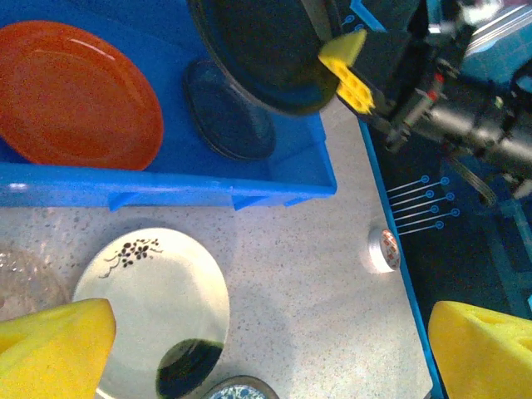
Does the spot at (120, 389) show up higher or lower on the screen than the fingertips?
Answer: lower
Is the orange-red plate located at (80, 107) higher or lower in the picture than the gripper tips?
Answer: higher
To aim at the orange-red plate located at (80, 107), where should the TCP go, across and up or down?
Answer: left by 17.6 centimeters / up by 1.4 centimeters
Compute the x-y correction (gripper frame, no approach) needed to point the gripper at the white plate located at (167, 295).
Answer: left by 9.9 centimeters / down by 15.2 centimeters
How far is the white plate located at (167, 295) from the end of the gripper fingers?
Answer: 24.6 centimeters
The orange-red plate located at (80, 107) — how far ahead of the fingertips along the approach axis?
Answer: 22.9 centimeters
